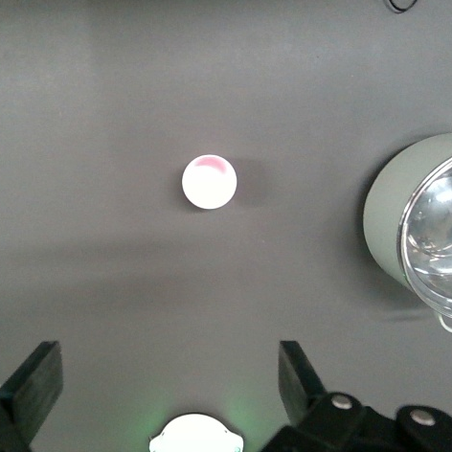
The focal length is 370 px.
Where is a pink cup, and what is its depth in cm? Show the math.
Position in the image: (211, 182)
Edge pixels: (181, 181), (237, 181)
Size in pixels = 237 - 181 = 56 px
Real size ≈ 8.0 cm
Depth = focal length × real size / size in pixels = 370 × 8.0 / 56 = 52.9 cm
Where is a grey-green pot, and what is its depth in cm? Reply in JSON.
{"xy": [386, 217], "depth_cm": 51.7}
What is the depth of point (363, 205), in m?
0.60
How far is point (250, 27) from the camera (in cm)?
54.0
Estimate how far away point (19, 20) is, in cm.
55.2
